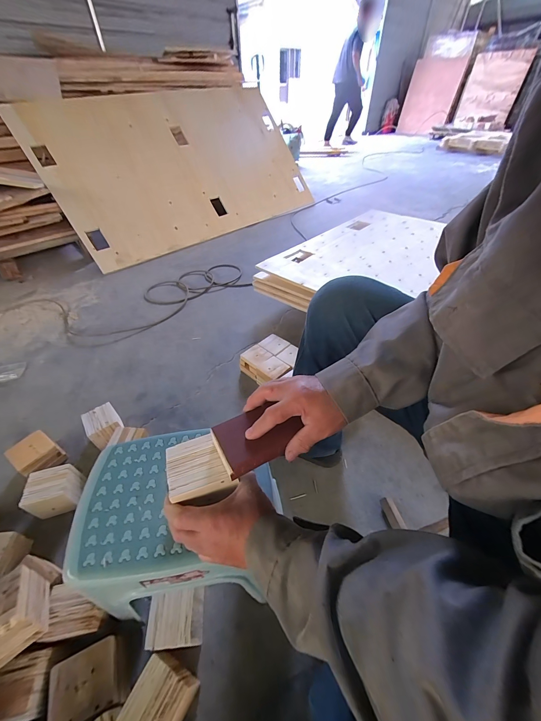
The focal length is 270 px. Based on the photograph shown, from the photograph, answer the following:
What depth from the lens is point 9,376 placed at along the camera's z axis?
3.502 feet

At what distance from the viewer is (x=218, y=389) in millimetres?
1022

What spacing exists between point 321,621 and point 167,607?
42.3 centimetres

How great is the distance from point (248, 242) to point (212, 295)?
746 millimetres

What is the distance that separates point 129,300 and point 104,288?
228 millimetres

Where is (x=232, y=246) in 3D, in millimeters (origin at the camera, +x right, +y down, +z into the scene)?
(-271, -821, 1971)

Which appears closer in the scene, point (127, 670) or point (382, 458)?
point (127, 670)

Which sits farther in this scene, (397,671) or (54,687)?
(54,687)

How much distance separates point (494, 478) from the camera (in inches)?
7.41

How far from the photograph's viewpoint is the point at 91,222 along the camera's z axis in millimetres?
1722

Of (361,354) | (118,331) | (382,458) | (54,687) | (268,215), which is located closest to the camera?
(361,354)

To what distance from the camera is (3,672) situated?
455mm

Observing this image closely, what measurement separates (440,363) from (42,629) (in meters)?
0.774

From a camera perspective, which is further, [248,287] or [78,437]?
[248,287]

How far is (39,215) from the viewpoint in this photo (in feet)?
5.154

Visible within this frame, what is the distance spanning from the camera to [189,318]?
134.2 cm

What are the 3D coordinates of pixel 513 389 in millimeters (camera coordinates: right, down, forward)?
(186, 22, 211)

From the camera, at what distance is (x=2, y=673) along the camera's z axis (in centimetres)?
45.5

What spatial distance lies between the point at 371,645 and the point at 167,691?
0.464 m

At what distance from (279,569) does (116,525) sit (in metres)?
0.277

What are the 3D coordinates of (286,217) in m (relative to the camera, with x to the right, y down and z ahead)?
(0.139, -1.272, 2.436)

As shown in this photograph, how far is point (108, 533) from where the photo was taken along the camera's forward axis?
409 mm

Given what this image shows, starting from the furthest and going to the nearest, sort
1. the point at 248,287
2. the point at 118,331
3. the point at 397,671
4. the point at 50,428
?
the point at 248,287
the point at 118,331
the point at 50,428
the point at 397,671
